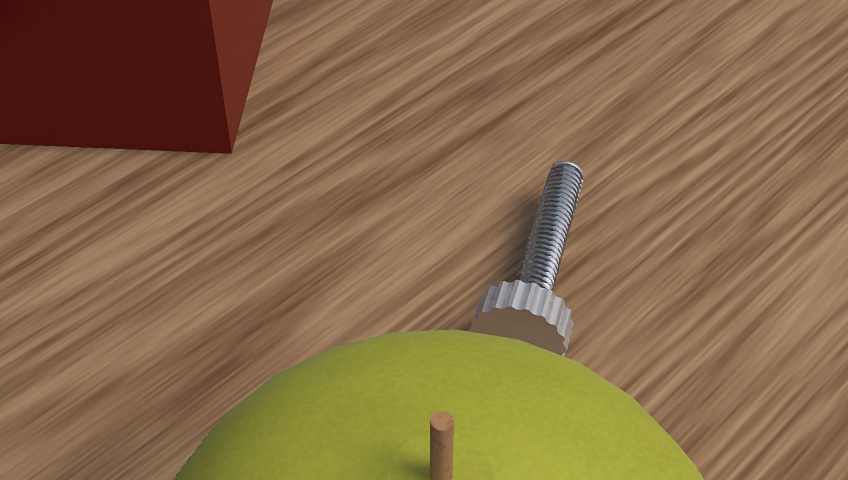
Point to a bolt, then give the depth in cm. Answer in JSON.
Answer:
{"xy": [532, 292], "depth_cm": 22.7}

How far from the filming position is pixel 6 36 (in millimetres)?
263

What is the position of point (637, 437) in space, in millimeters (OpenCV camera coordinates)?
(26, 24, 144)

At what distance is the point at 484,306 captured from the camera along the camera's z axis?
22.9 centimetres

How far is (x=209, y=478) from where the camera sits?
0.467 ft

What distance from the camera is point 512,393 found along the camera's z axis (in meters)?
0.142

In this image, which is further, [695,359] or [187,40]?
[187,40]

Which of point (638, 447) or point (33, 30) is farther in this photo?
point (33, 30)

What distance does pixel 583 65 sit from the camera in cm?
30.9

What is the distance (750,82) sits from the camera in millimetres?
304

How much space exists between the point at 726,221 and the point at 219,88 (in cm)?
11.8

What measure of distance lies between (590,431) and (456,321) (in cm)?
10.8

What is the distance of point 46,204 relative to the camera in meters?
0.272

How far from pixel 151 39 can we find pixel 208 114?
23 millimetres

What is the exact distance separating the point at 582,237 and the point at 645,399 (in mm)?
45

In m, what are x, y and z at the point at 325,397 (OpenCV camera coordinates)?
(-0.012, 0.019, 0.144)

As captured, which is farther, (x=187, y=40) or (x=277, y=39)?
(x=277, y=39)

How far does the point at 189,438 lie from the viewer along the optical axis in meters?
0.227
